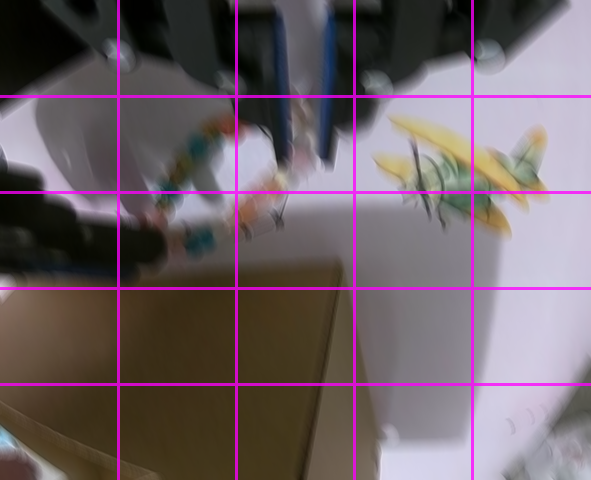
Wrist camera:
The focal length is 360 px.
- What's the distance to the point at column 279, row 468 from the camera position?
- 9.4 cm
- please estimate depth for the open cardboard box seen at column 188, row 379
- 13.2 cm
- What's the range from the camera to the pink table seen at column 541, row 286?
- 15.5 cm
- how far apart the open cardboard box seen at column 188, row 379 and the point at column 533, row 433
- 30.0 cm
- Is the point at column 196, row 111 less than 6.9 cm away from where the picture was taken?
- no
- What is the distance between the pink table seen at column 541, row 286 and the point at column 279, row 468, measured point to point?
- 15.2 cm
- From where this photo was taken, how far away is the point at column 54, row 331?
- 18.0 cm
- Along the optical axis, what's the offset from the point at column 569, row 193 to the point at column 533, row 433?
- 11.1 cm
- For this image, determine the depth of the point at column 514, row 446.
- 25.5 cm
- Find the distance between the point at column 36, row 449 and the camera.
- 24.0 cm
